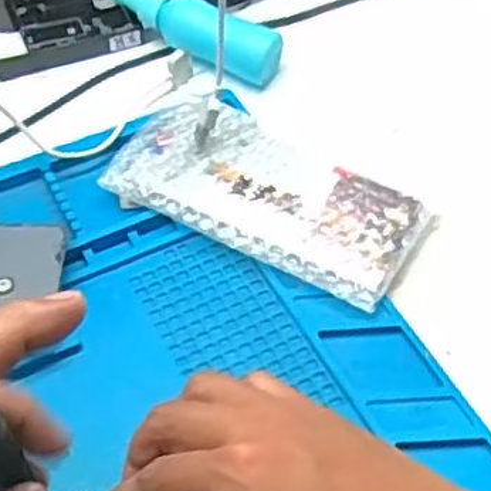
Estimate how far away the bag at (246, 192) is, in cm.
49.3
